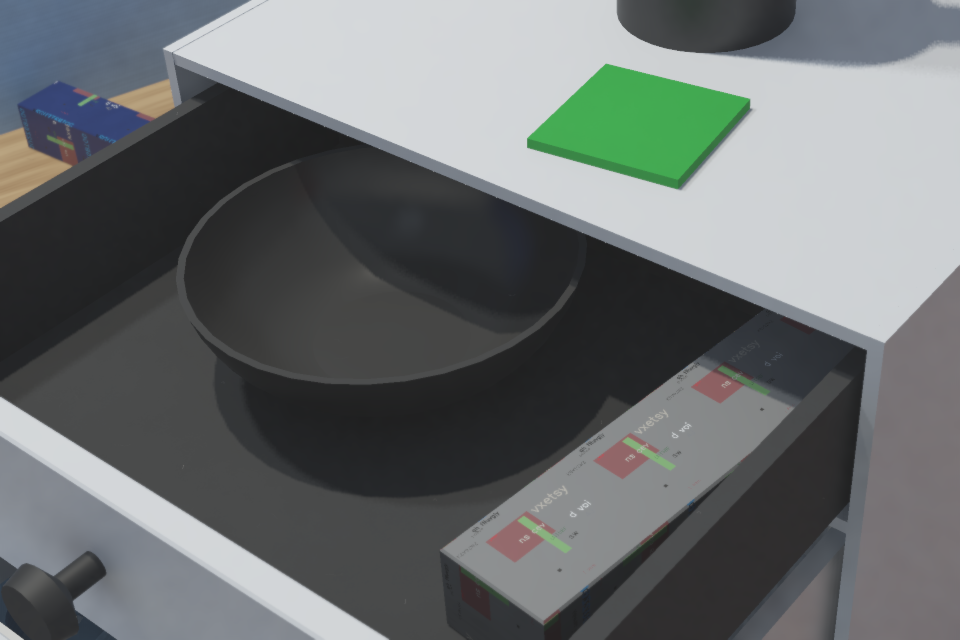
| measured distance the surface at (959, 572) to the tile at (640, 125) | 24.4 centimeters |
| the surface at (71, 134) camera depth | 125.2 centimeters |
| camera-to-box at (628, 486) distance | 53.9 centimeters |
| the surface at (241, 152) camera depth | 73.5 centimeters |
| the surface at (100, 486) z distance from camera | 50.0 centimeters |
| camera-to-tile at (640, 125) distance | 62.3 centimeters |
| nearer item, the surface at (959, 572) vs the surface at (821, 501) | the surface at (821, 501) |
